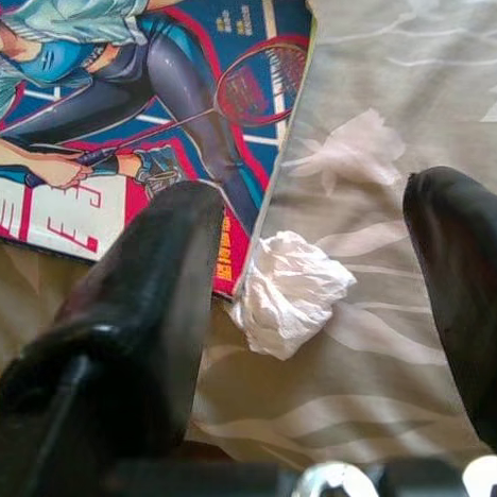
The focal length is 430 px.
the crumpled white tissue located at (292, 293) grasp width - 4.1 cm
